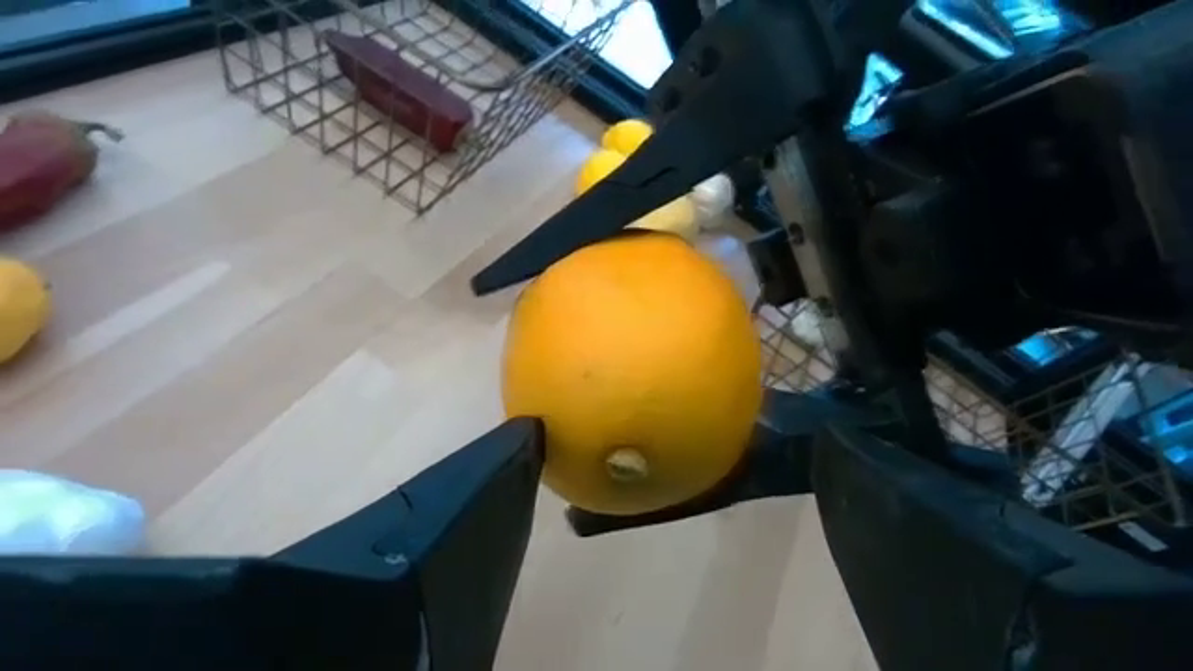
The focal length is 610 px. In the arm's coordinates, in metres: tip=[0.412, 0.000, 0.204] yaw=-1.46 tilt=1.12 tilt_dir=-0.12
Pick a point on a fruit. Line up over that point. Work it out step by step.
Fruit: at (634, 373)
Going straight down, the gripper lands at: (657, 446)
Error right in the picture ~ -0.009 m
Error up in the picture ~ 0.008 m
Picture right, in the arm's axes = (cos(yaw), sin(yaw)) = (cos(-1.46), sin(-1.46)) = (0.111, -0.994)
Picture up, in the arm's axes = (-sin(yaw), cos(yaw)) = (0.994, 0.111)
Move = error right * picture right + error up * picture up = -0.009 * (0.111, -0.994) + 0.008 * (0.994, 0.111) = (0.007, 0.010) m
Goal = tip + move = (0.412, 0.000) + (0.007, 0.010) = (0.419, 0.010) m
Length of the move = sqrt(0.007**2 + 0.010**2) = 0.012 m
Lined up already (within 0.02 m)? 0.012 < 0.02, so yes
